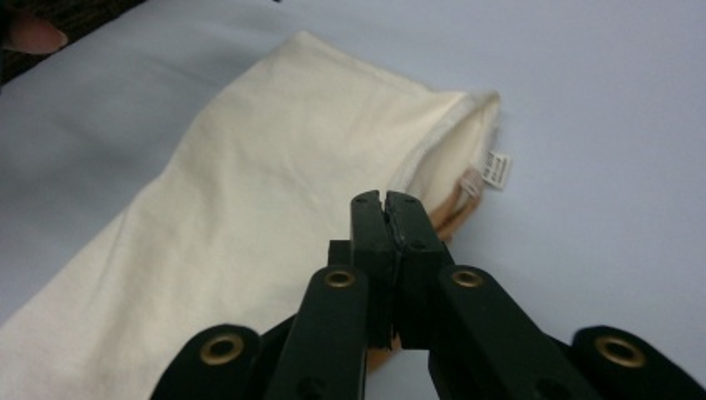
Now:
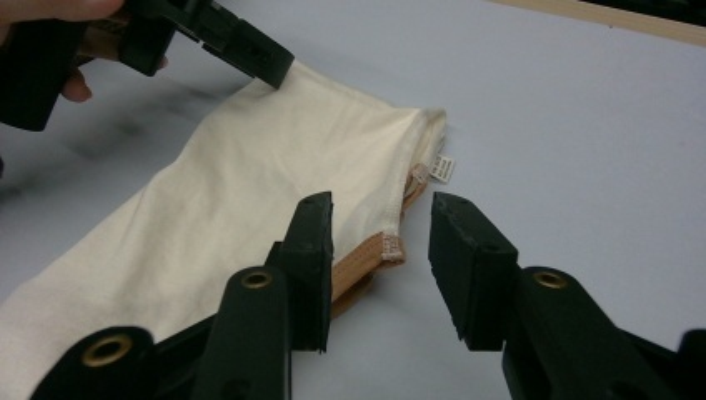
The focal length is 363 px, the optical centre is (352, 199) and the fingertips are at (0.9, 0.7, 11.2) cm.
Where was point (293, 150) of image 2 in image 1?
[307, 150]
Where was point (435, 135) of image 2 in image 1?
[486, 126]
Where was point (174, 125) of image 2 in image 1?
[158, 125]
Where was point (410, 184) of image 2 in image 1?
[459, 196]
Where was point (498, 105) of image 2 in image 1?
[564, 83]
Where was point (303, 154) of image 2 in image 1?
[320, 153]
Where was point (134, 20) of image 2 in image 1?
out of view
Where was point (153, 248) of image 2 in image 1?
[137, 290]
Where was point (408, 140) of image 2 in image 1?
[452, 133]
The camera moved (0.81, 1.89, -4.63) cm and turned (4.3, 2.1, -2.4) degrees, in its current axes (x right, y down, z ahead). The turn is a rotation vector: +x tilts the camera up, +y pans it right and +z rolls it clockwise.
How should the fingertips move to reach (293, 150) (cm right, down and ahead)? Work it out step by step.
Same point in image 1: (307, 150)
Lens distortion: small
Without the rotation = (307, 150) rotated by (-4.3, -2.1, 2.4) degrees = (295, 175)
Disparity in y = 175 - 150 = 25 px
Pixels from centre = 175 - 199 = -24 px
Depth = (focal length * move down - pixels from centre * move ahead) / disparity = (363 * 1.89 - (-24) * (-4.63)) / 25 = (686.07 - 111.12) / 25 = 574.95 / 25 = 23.0 cm
Right of the camera = (x - centre x) * depth / focal length = (293 - 352) * 23.0 / 363 = -3.7 cm
Down from the camera = (y - centre y) * depth / focal length = (150 - 199) * 23.0 / 363 = -3.1 cm
From the fingertips = (right, down, depth) - fingertips = (-3.7, -3.1, 23.0) - (0.9, 0.7, 11.2) = (-4.6, -3.8, 11.8) cm
Between the fingers? no
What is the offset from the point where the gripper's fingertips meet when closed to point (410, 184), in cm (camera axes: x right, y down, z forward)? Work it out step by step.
Same point in image 1: (459, 196)
Lens distortion: small
Without the rotation = (459, 196) rotated by (-4.3, -2.1, 2.4) degrees = (444, 227)
Disparity in y = 227 - 184 = 43 px
Pixels from centre = 227 - 199 = 28 px
Depth = (focal length * move down - pixels from centre * move ahead) / disparity = (363 * 1.89 - 28 * (-4.63)) / 43 = (686.07 - (-129.64)) / 43 = 815.71 / 43 = 19.0 cm
Right of the camera = (x - centre x) * depth / focal length = (410 - 352) * 19.0 / 363 = 3.0 cm
Down from the camera = (y - centre y) * depth / focal length = (184 - 199) * 19.0 / 363 = -0.8 cm
From the fingertips = (right, down, depth) - fingertips = (3.0, -0.8, 19.0) - (0.9, 0.7, 11.2) = (2.1, -1.5, 7.8) cm
Between the fingers? no
